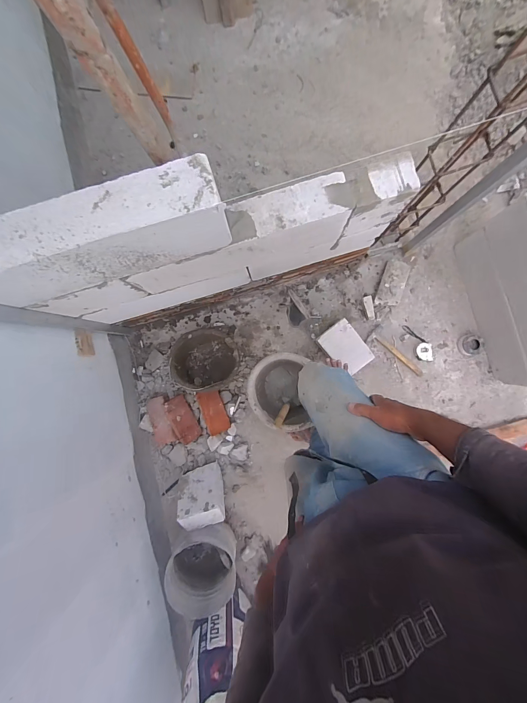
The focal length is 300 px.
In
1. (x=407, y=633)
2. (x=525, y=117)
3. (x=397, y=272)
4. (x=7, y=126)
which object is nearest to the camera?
(x=407, y=633)

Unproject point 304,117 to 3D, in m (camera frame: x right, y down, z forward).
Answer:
(0.179, -1.009, 1.317)

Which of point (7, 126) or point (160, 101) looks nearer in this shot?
point (160, 101)

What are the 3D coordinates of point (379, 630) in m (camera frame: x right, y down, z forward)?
(0.084, 0.202, 0.221)

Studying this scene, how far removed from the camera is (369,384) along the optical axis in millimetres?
1333

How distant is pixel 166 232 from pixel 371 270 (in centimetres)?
97.0

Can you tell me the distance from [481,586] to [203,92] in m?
1.762

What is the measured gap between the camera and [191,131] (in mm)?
1320

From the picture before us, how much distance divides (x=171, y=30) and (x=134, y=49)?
118.9 centimetres

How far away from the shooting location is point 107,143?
1359 mm

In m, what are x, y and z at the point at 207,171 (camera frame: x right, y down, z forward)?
(-0.100, -0.320, 0.542)

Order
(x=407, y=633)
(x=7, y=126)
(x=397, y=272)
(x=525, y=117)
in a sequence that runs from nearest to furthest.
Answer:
(x=407, y=633) → (x=525, y=117) → (x=7, y=126) → (x=397, y=272)

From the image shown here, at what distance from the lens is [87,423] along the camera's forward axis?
95.4cm

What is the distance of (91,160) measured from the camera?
1.328 m

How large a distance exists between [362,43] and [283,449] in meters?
1.810

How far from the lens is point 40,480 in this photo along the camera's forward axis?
2.376 feet

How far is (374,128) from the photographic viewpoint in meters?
1.310

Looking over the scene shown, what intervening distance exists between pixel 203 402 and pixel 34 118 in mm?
1117

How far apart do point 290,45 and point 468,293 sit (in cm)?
131.8

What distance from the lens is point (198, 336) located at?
1.185m

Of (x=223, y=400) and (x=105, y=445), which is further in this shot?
(x=223, y=400)

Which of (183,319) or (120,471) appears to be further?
(183,319)

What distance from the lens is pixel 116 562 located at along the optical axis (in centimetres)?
95.6
